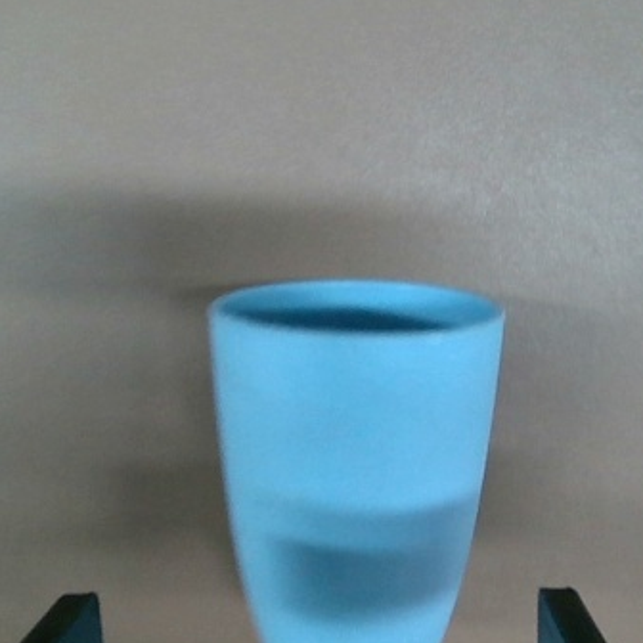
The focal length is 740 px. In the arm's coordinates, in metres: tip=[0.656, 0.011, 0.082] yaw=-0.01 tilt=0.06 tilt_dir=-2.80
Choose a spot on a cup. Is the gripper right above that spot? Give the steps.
Cup: pixel (351, 448)
Spot straight below the gripper: (329, 569)
Gap right in the image ≈ 0.006 m
Gap up in the image ≈ 0.032 m
Image right, in the arm's axes = (cos(yaw), sin(yaw)) = (cos(-0.01), sin(-0.01)) = (1.000, -0.010)
Image up, in the arm's axes = (-sin(yaw), cos(yaw)) = (0.010, 1.000)
Move = gap right × image right + gap up × image up = 0.006 × (1.000, -0.010) + 0.032 × (0.010, 1.000) = (0.006, 0.032) m
Goal = tip + move = (0.656, 0.011) + (0.006, 0.032) = (0.662, 0.043) m
Distance to move = √(0.006² + 0.032²) = 0.033 m
Lined up (within 0.02 m)? 0.033 ≥ 0.02, so no
